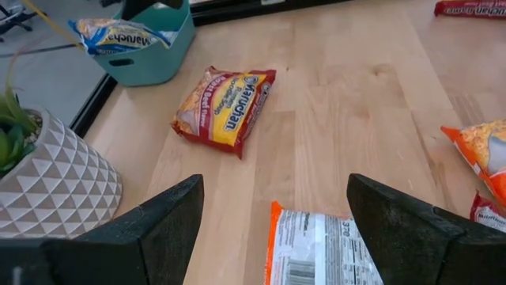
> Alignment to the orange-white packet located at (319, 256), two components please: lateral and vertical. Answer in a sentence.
Move the gripper 4.2 cm to the right and 10.0 cm down.
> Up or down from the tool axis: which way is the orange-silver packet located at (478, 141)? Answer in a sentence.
In the gripper frame, the vertical direction toward the orange-silver packet located at (478, 141) is down.
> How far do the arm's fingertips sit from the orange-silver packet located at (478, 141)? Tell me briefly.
About 24.0 cm.
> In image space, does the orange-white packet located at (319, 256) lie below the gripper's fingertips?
Yes.
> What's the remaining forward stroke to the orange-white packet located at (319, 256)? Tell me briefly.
6.7 cm more.
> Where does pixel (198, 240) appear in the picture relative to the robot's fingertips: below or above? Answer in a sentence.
In the picture, pixel (198, 240) is below the robot's fingertips.
